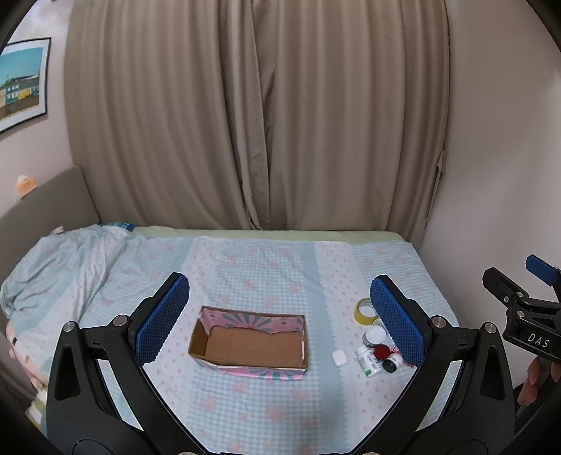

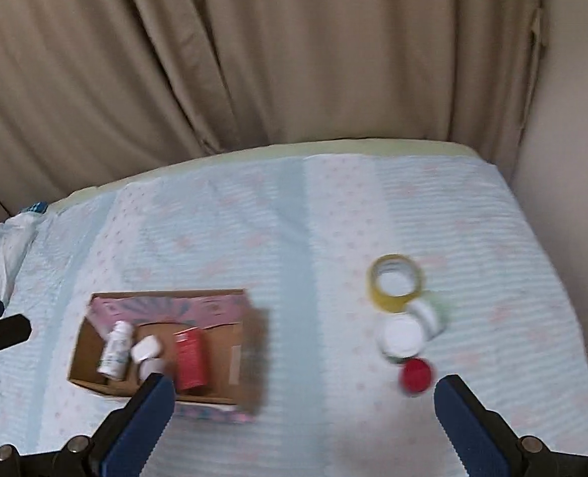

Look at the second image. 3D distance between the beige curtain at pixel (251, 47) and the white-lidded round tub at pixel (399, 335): 28.9 inches.
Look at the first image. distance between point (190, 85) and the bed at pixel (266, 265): 33.0 inches.
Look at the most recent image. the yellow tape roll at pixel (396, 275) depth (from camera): 19.9 inches.
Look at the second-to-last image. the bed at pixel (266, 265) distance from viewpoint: 33.6 inches.
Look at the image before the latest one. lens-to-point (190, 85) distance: 29.4 inches.
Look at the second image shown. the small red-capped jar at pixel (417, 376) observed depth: 14.0 inches.
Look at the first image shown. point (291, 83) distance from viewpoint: 30.4 inches.
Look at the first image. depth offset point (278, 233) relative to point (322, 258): 6.4 inches.
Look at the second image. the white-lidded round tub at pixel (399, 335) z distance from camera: 15.6 inches.
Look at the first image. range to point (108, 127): 31.4 inches.
